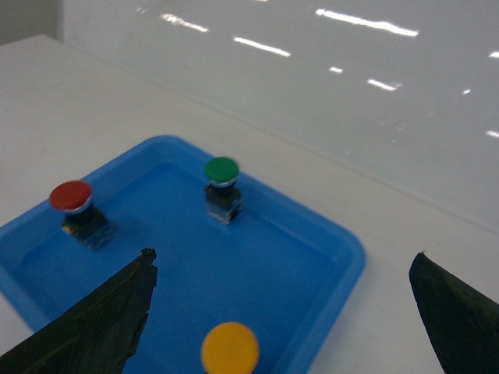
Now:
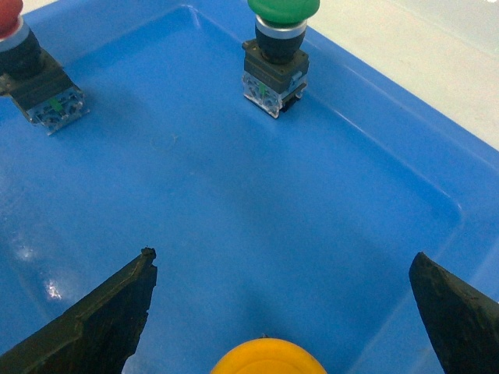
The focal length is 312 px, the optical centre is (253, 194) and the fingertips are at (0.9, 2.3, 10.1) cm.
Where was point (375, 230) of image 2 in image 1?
[290, 279]
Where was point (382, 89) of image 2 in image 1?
[282, 200]
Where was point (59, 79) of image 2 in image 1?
[102, 220]
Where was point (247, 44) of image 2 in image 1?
[206, 187]
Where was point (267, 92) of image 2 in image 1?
[220, 211]
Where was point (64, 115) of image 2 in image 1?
[101, 239]
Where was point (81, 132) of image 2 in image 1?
[112, 247]
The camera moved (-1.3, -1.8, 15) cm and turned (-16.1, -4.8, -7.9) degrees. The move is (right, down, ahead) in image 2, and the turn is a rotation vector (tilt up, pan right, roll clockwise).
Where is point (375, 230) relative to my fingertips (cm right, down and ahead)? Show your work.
Match in image 1: (290, 279)
Lens distortion: small
Without the rotation = (290, 279) rotated by (16.1, 4.8, 7.9) degrees = (309, 196)
Parallax in x = 309 - 375 = -66 px
Pixels from centre = 309 - 253 = 56 px
Depth = (focal length × move right - pixels from centre × move ahead) / parallax = (312 × (-1.3) - 56 × 15) / (-66) = (-405.6 - 840) / (-66) = -1245.6 / (-66) = 18.9 cm
Right of the camera = (x - centre x) × depth / focal length = (375 - 253) × 18.9 / 312 = 7.4 cm
Down from the camera = (y - centre y) × depth / focal length = (230 - 194) × 18.9 / 312 = 2.2 cm
From the fingertips = (right, down, depth) - fingertips = (7.4, 2.2, 18.9) - (0.9, 2.3, 10.1) = (6.5, -0.1, 8.8) cm
Would the fingertips close on that exact spot? no
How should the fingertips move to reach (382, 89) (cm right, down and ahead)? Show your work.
Match in image 1: (282, 200)
Lens distortion: small
Without the rotation = (282, 200) rotated by (16.1, 4.8, 7.9) degrees = (315, 116)
Parallax in x = 315 - 382 = -67 px
Pixels from centre = 315 - 253 = 62 px
Depth = (focal length × move right - pixels from centre × move ahead) / parallax = (312 × (-1.3) - 62 × 15) / (-67) = (-405.6 - 930) / (-67) = -1335.6 / (-67) = 19.9 cm
Right of the camera = (x - centre x) × depth / focal length = (382 - 253) × 19.9 / 312 = 8.2 cm
Down from the camera = (y - centre y) × depth / focal length = (89 - 194) × 19.9 / 312 = -6.7 cm
From the fingertips = (right, down, depth) - fingertips = (8.2, -6.7, 19.9) - (0.9, 2.3, 10.1) = (7.3, -9.0, 9.8) cm
Would the fingertips close on that exact spot? no
